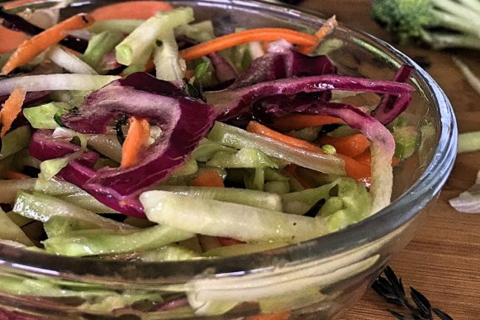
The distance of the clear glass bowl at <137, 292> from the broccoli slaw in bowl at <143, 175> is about 3.4 centimeters.
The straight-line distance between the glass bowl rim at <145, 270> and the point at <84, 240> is 2.7 centimeters.
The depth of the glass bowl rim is 23.8 centimeters.
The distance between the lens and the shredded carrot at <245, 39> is 34.0 centimeters.
